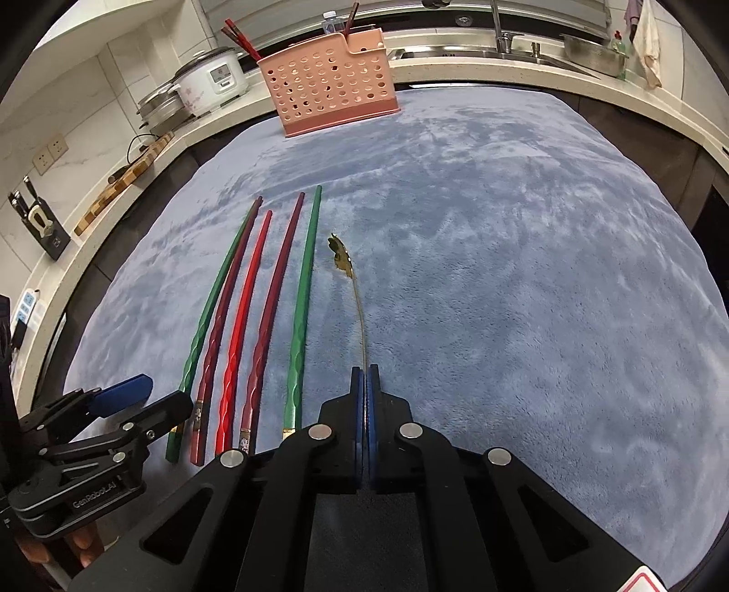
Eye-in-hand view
please estimate depth for the spot at (129, 294)
A rough figure will do. Don't use digits. Answer: twenty-three centimetres
Guess how far the spot at (290, 414) is from the lens. A rough figure will do. Don't use digits. Answer: thirteen centimetres
Check which of the spot at (482, 426) and the spot at (300, 416) is farther from the camera. Answer: the spot at (300, 416)
Work out how far the spot at (388, 390) is from the camera's viewpoint. A rough figure will do. Don't use digits. Answer: twelve centimetres
Depth reading at the spot at (233, 393)? A rough figure will do. Don't use digits. Answer: fourteen centimetres
For this image, determine the depth of the spot at (259, 382). A rough figure will do. Don't use digits. Answer: fourteen centimetres
dist the spot at (388, 390) to the spot at (482, 426)? A rough figure will do. Don't use digits. Answer: five centimetres
